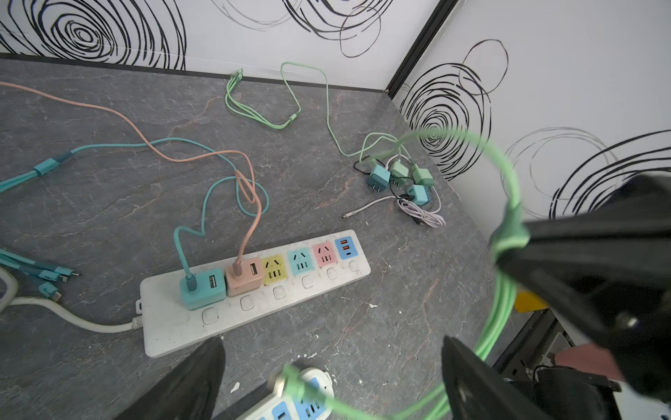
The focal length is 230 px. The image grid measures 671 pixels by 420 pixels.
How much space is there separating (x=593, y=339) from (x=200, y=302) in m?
0.304

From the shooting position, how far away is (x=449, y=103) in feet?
2.263

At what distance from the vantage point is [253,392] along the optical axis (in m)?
0.278

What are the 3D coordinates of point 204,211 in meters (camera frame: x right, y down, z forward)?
(-0.191, -0.002, 0.348)

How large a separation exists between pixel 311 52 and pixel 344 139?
0.754 feet

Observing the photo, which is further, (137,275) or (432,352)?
(432,352)

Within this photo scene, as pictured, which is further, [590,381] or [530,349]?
[530,349]

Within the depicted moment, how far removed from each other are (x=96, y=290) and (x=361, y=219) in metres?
0.392

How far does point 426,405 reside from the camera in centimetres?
35.2

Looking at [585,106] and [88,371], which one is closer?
[88,371]

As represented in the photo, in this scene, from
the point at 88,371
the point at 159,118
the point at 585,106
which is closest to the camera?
the point at 88,371

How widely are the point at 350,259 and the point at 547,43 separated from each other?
1.989ft

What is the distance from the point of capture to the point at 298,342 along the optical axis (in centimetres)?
32.2

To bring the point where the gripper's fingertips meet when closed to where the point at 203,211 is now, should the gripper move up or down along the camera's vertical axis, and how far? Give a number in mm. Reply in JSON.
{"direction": "up", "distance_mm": 54}

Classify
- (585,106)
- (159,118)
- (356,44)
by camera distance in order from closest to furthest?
(159,118) < (585,106) < (356,44)

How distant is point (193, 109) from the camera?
1.424ft

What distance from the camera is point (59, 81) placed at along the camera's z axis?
35.9 centimetres

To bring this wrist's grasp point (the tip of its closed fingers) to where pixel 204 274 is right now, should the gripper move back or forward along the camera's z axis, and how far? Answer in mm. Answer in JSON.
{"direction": "forward", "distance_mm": 151}

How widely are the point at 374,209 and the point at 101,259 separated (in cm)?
43.2

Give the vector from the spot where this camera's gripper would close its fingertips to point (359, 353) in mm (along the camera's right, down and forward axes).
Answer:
(39, 144, 254)

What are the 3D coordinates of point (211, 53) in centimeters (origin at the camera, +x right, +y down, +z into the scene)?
(-25.9, -31.8, 49.9)

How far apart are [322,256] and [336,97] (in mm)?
460

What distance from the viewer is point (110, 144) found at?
0.345m

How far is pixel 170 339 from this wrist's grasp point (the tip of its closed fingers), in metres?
0.241

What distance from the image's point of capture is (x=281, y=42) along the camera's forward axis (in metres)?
0.544

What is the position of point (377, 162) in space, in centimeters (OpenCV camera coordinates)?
(11.0, -11.7, 58.4)

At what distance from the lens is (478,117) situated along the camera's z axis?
0.633m
